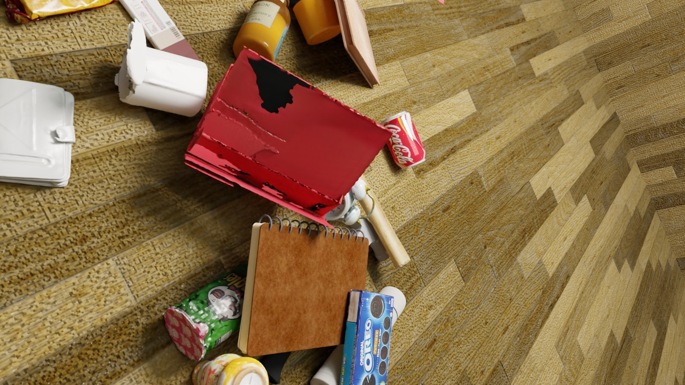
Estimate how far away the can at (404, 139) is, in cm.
97.7
